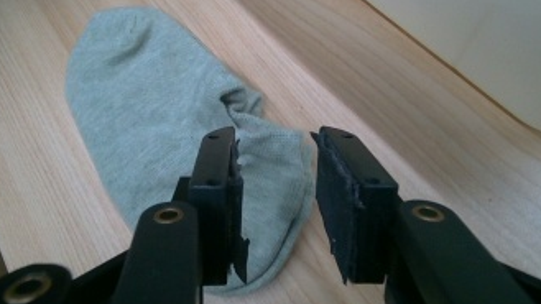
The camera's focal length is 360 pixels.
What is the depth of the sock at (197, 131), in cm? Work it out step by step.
Physical size ~ 8.2 cm
Endpoints: (124, 216), (241, 81)
Apparent size = sqrt((241 - 124)**2 + (216 - 81)**2) = 179 px
Depth = focal length * physical size / apparent size = 360 * 8.2 / 179 = 16.5 cm
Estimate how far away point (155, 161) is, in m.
0.16
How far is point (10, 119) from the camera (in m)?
0.20
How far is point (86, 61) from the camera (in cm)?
18.7
